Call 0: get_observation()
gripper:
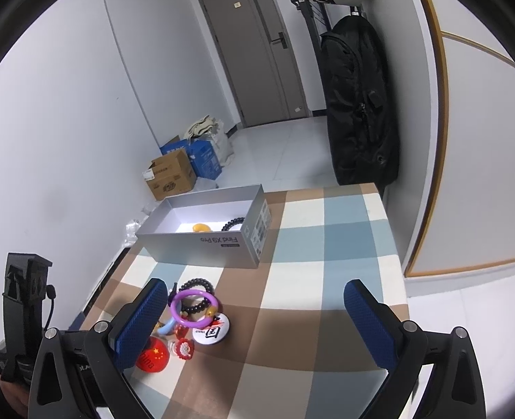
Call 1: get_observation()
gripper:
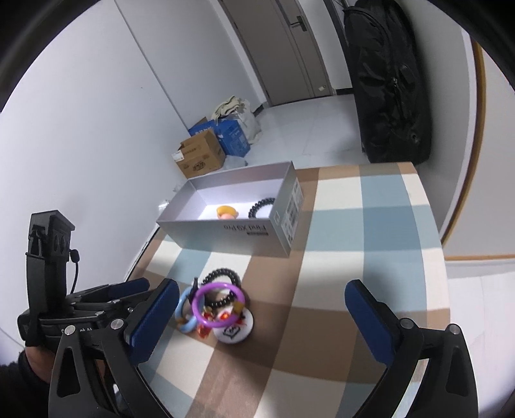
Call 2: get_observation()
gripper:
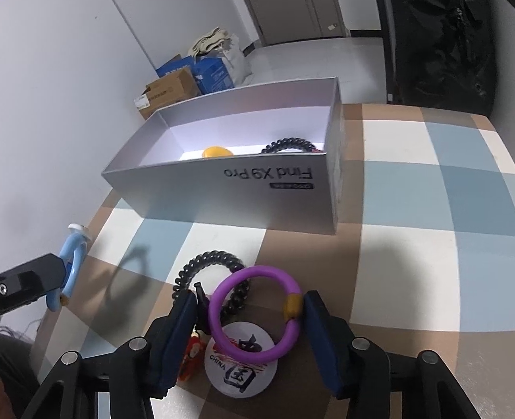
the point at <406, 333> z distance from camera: 94 millimeters
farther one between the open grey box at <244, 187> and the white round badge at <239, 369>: the open grey box
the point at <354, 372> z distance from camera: 60 millimeters
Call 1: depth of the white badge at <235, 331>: 164 millimeters
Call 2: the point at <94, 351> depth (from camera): 138 millimeters
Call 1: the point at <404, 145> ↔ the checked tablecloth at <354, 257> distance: 299 millimeters
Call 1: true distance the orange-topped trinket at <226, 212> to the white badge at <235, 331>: 166 millimeters
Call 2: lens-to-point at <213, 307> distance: 110 millimeters
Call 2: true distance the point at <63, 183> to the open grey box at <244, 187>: 992 millimeters
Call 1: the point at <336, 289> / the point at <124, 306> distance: 184 millimeters
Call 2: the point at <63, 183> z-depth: 756 millimeters
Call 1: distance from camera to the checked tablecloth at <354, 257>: 181 millimeters
